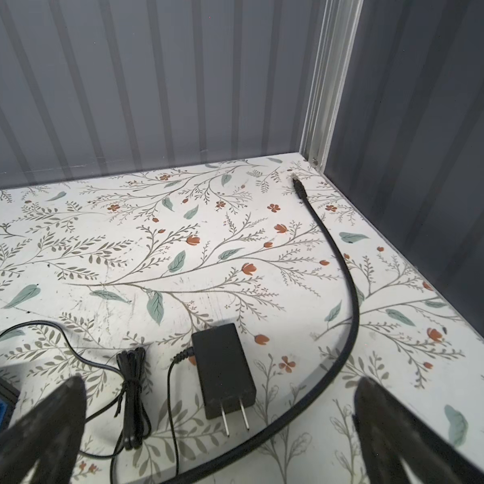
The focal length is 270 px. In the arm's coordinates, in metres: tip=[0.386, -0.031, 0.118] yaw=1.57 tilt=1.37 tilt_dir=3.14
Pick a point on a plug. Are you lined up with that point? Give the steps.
Plug: pixel (228, 389)
Where the gripper would land if lowered straight down: (218, 472)
Gap right in the image ~ 0.007 m
Gap up in the image ~ 0.038 m
Image right, in the arm's axes = (cos(yaw), sin(yaw)) = (cos(1.57), sin(1.57)) = (0.001, 1.000)
Image up, in the arm's axes = (-sin(yaw), cos(yaw)) = (-1.000, 0.001)
Move = gap right * image right + gap up * image up = 0.007 * (0.001, 1.000) + 0.038 * (-1.000, 0.001) = (-0.038, 0.007) m
Target = tip + move = (0.386, -0.031) + (-0.038, 0.007) = (0.348, -0.024) m
Length of the move = sqrt((-0.038)**2 + 0.007**2) = 0.039 m
Lined up (within 0.02 m)? 0.039 >= 0.02, so no
